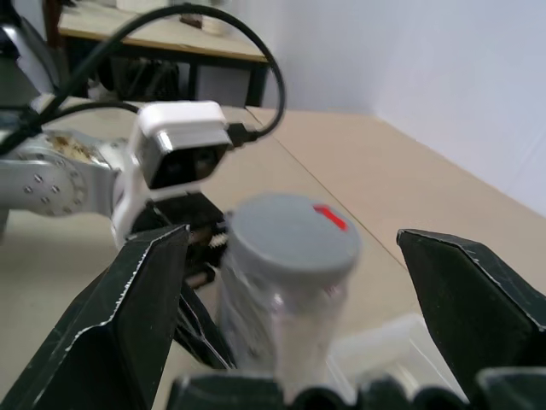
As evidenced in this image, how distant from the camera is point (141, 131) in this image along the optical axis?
16.4 cm

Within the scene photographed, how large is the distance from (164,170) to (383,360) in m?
0.233

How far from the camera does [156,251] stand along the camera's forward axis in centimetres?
7.6

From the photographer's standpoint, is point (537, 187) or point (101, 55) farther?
point (537, 187)

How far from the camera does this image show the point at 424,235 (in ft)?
0.293

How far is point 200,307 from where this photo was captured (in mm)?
164

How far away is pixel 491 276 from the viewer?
0.217 feet

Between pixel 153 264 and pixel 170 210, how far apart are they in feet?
0.411

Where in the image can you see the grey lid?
(294, 233)

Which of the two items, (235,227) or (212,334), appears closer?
(235,227)

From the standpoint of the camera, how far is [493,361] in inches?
2.54

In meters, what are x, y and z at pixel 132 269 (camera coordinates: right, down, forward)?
(-0.027, 0.014, 0.068)

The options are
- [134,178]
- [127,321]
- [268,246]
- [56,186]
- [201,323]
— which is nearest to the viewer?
[127,321]

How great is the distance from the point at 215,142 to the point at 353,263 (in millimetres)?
92

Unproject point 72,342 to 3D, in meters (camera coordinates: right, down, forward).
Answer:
(-0.032, 0.023, 0.055)

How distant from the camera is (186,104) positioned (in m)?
0.171

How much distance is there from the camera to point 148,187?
188 mm

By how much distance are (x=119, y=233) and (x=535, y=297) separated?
0.197 metres
